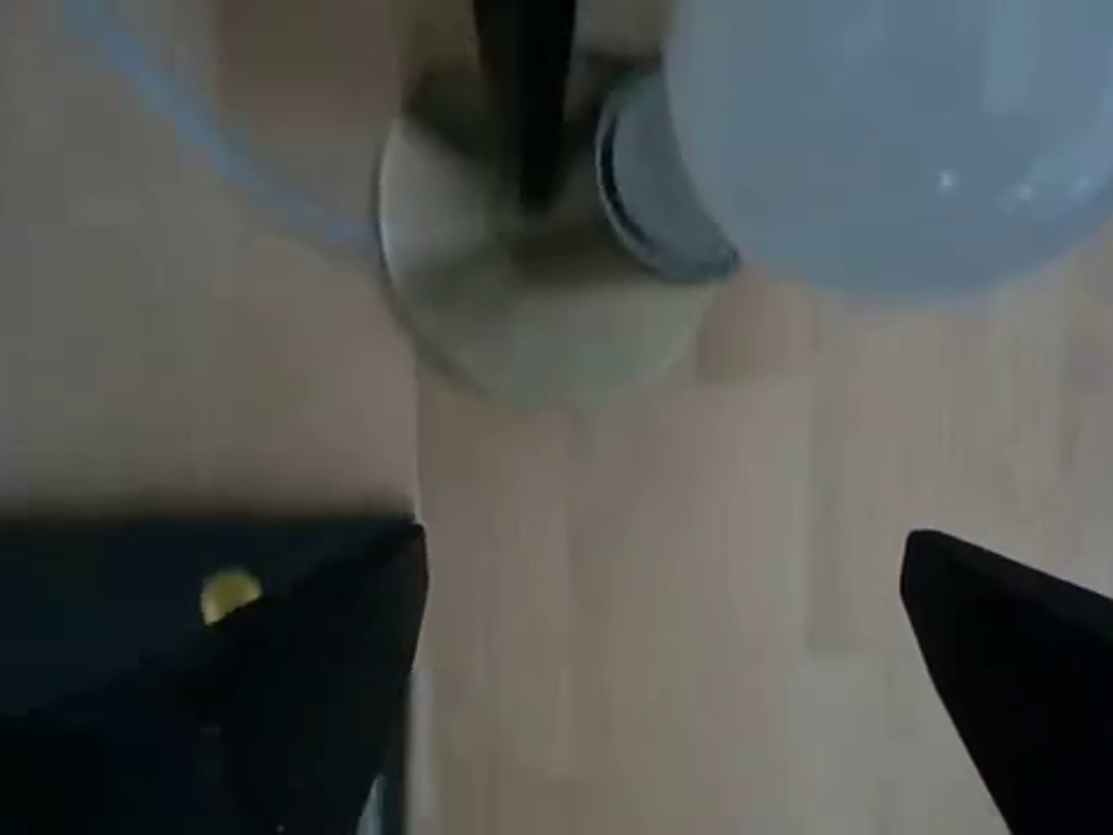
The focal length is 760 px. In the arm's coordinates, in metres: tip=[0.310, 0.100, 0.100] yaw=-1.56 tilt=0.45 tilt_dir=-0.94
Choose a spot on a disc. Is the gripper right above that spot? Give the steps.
Disc: pixel (536, 277)
Going straight down, the gripper lands at: (485, 451)
Offset right in the image ~ 0.015 m
Offset up in the image ~ 0.048 m
Image right, in the arm's axes = (cos(yaw), sin(yaw)) = (cos(-1.56), sin(-1.56)) = (0.011, -1.000)
Image up, in the arm's axes = (-sin(yaw), cos(yaw)) = (1.000, 0.011)
Move = offset right * image right + offset up * image up = 0.015 * (0.011, -1.000) + 0.048 * (1.000, 0.011) = (0.048, -0.014) m
Target = tip + move = (0.310, 0.100) + (0.048, -0.014) = (0.358, 0.086) m
Length of the move = sqrt(0.048**2 + (-0.014)**2) = 0.050 m
Lined up (within 0.02 m)? 0.050 >= 0.02, so no
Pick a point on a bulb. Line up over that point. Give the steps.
Bulb: pixel (921, 140)
Going straight down, the gripper lands at: (485, 451)
Offset right in the image ~ 0.012 m
Offset up in the image ~ 0.051 m
Image right, in the arm's axes = (cos(yaw), sin(yaw)) = (cos(-1.56), sin(-1.56)) = (0.011, -1.000)
Image up, in the arm's axes = (-sin(yaw), cos(yaw)) = (1.000, 0.011)
Move = offset right * image right + offset up * image up = 0.012 * (0.011, -1.000) + 0.051 * (1.000, 0.011) = (0.051, -0.011) m
Target = tip + move = (0.310, 0.100) + (0.051, -0.011) = (0.361, 0.089) m
Length of the move = sqrt(0.051**2 + (-0.011)**2) = 0.052 m
Already lined up (within 0.02 m)? 0.052 >= 0.02, so no
